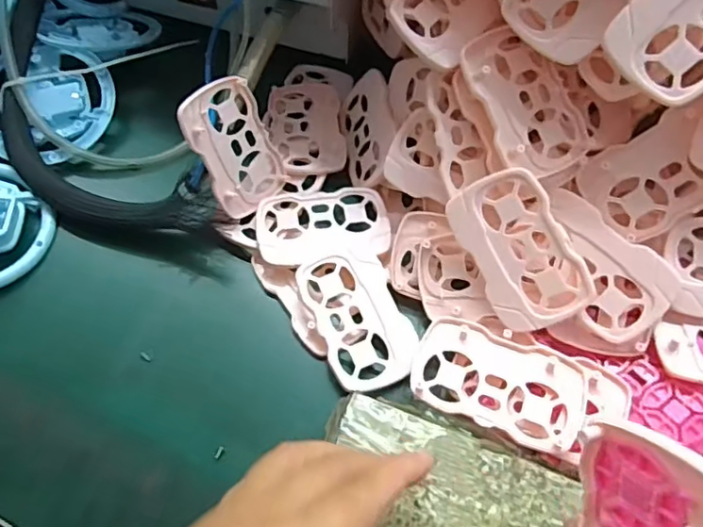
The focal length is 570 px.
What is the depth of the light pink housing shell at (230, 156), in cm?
37.9
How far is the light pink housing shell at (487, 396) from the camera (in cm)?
31.5
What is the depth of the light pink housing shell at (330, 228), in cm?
38.2
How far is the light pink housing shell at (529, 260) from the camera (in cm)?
32.3
